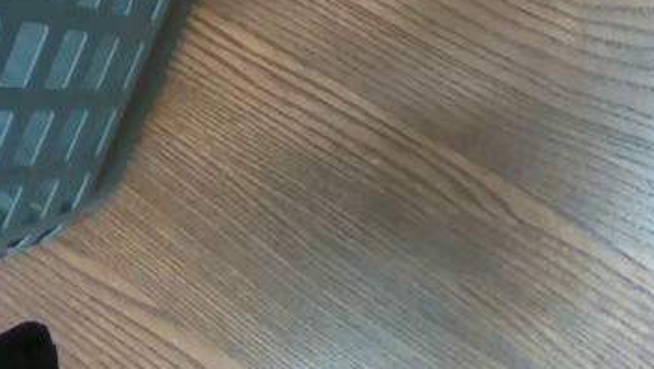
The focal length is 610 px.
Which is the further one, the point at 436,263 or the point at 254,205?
the point at 254,205

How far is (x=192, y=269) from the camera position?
1.148 ft

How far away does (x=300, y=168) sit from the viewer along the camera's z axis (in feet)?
1.059

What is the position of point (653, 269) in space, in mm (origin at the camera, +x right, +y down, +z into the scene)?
(150, 39, 270)

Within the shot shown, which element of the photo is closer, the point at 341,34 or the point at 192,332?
the point at 341,34

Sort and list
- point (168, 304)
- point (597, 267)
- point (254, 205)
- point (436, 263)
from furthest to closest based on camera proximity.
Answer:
point (168, 304)
point (254, 205)
point (436, 263)
point (597, 267)

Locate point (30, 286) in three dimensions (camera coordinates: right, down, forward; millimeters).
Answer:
(-182, 62, 389)

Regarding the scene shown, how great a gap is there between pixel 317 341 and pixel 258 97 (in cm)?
13.4

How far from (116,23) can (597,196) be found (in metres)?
0.232

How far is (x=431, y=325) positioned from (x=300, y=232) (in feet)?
0.271

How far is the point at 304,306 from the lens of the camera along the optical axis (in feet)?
1.079

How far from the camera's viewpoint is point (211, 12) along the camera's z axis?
1.091 feet

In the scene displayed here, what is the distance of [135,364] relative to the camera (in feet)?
1.207

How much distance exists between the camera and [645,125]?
0.265m

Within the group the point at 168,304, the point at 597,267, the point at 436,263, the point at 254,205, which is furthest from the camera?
the point at 168,304

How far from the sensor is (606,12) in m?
0.267

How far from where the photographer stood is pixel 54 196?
0.980 feet

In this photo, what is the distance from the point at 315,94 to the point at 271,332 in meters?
0.131

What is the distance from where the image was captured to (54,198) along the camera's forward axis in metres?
0.300

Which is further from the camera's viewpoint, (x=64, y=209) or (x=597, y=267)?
(x=64, y=209)

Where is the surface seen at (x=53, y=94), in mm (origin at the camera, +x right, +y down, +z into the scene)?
(-111, -37, 252)

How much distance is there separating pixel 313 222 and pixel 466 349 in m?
0.100

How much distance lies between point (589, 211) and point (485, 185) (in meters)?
0.050
